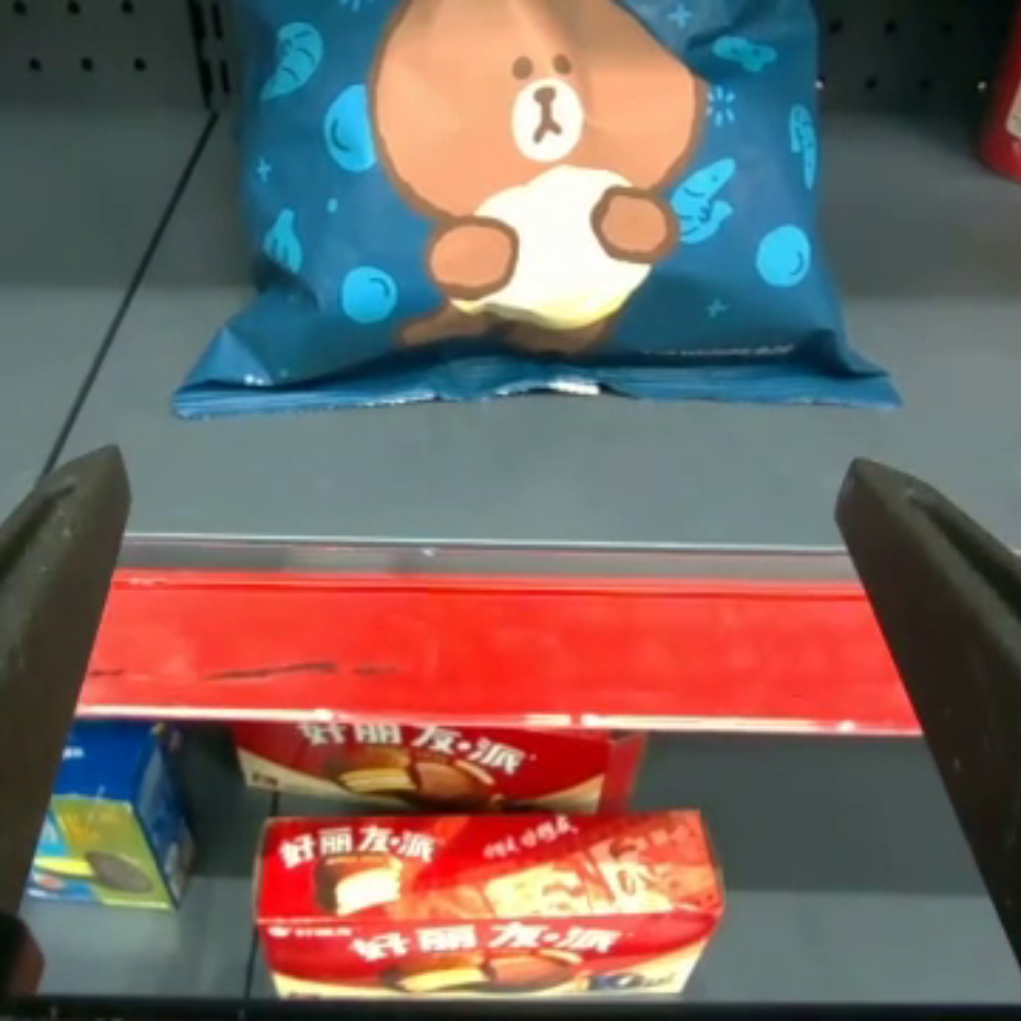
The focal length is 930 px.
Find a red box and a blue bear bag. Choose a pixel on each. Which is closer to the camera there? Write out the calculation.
Red box: at (418, 906), depth ≈ 47.6 cm
Blue bear bag: at (531, 160), depth ≈ 24.3 cm
Depths: 24.3 < 47.6
Closer: blue bear bag
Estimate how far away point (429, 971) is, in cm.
48.9
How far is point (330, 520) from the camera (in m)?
0.24
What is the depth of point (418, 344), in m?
0.27
